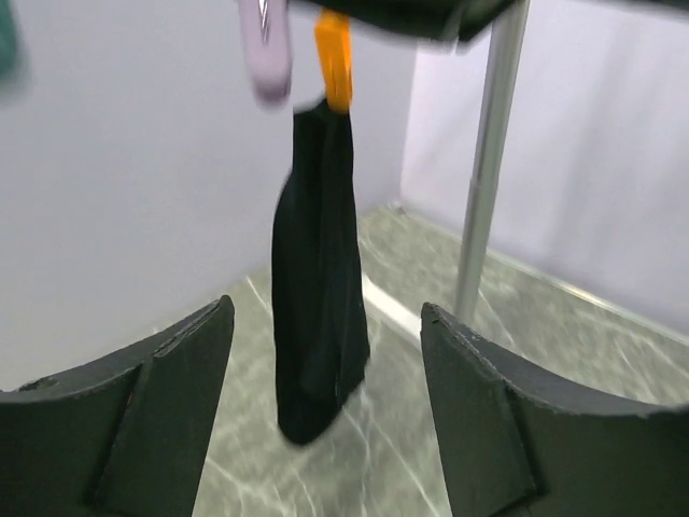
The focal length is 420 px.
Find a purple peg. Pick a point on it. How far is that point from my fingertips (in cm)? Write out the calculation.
Where the fingertips would meet: at (326, 311), depth ≈ 14.9 cm
Purple peg: at (268, 49), depth ≈ 13.6 cm
Ahead = object depth - fingertip depth = 13.6 - 14.9 = -1.3 cm
Right of the fingertips ≈ -1.8 cm
Down from the fingertips ≈ -8.7 cm
Distance = √(ahead² + right² + down²) = √((-1.3)² + (-1.8)² + (-8.7)²) = 9.0 cm
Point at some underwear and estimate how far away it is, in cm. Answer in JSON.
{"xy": [318, 303], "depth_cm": 30.8}
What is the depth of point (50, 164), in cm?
39.4
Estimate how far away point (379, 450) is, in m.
0.428
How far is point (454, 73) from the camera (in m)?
0.693
